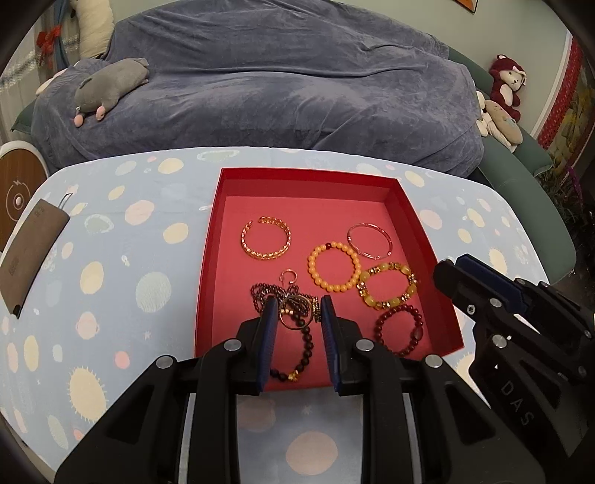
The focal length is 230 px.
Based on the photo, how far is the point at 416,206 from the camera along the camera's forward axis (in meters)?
0.352

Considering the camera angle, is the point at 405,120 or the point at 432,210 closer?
the point at 432,210

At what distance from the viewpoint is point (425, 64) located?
848 millimetres

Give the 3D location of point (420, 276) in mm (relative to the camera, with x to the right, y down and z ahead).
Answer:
(149, 42, 249)

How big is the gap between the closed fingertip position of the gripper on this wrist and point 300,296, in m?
0.096

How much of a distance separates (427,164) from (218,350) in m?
1.092

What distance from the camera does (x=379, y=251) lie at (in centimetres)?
28.2

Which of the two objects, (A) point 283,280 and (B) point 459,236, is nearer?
(A) point 283,280

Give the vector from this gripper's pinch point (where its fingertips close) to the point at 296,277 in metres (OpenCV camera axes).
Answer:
(-0.001, 0.003, 0.112)

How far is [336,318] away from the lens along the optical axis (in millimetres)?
100

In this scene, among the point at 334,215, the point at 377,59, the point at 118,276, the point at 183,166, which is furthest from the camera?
the point at 377,59

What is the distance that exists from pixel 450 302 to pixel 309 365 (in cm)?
15.7

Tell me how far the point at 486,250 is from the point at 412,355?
0.921 feet

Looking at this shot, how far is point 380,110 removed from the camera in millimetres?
757

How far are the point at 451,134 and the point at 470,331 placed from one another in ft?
3.216

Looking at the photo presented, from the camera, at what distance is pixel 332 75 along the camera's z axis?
89.4 centimetres

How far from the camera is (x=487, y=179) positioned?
32.58 inches

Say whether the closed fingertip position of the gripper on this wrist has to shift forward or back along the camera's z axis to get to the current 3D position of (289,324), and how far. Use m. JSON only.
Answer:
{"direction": "forward", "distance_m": 0.083}

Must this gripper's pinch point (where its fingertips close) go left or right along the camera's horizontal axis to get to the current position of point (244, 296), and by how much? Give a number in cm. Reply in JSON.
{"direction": "left", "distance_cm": 5.4}

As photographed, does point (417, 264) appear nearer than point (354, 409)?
No

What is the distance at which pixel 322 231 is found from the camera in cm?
28.8

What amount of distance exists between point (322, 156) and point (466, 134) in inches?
39.45

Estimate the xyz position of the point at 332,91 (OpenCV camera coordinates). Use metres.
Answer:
(0.137, -0.601, 0.765)

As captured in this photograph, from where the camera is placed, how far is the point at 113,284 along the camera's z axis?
0.203 metres

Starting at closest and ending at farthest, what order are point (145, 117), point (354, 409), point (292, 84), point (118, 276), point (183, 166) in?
point (354, 409) → point (118, 276) → point (183, 166) → point (145, 117) → point (292, 84)

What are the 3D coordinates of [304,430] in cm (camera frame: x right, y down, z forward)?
(0.5, 16.9, 15.5)

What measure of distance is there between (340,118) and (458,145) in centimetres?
62.5
